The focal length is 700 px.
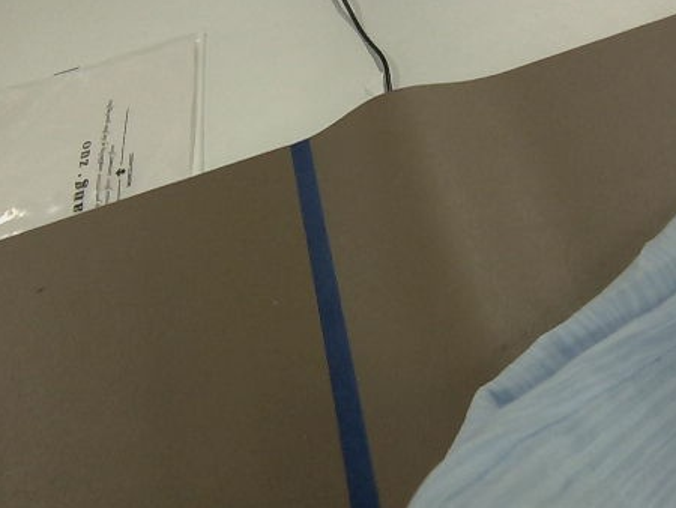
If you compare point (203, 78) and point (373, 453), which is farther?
point (203, 78)

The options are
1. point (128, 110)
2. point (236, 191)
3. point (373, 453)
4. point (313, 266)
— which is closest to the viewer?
point (373, 453)

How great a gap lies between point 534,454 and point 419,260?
10.1 cm

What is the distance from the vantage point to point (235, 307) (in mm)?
302

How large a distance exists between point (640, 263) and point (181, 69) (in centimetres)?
42.5

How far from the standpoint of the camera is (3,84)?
62.0 centimetres

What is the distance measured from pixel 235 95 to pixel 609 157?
1.050 ft

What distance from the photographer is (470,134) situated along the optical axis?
314 mm

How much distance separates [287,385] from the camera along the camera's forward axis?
275 millimetres

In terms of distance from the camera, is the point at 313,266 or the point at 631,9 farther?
the point at 631,9

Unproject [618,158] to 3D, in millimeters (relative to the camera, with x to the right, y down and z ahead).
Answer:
(118, -40, 286)

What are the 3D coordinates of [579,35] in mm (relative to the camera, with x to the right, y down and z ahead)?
(168, -152, 470)

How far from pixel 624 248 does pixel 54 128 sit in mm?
461

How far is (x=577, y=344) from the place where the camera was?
231 millimetres

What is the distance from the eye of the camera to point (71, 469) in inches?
11.20

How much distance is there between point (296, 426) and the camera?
0.872 feet

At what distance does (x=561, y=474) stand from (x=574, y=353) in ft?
0.137

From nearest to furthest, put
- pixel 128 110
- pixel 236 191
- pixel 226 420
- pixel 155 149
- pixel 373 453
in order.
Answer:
pixel 373 453 < pixel 226 420 < pixel 236 191 < pixel 155 149 < pixel 128 110

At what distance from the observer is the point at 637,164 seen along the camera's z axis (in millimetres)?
282

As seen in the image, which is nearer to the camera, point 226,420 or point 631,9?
point 226,420

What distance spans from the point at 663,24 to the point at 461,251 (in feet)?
0.501

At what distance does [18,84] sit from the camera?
24.15 inches

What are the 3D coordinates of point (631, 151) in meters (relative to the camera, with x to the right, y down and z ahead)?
(0.124, -0.043, 0.286)
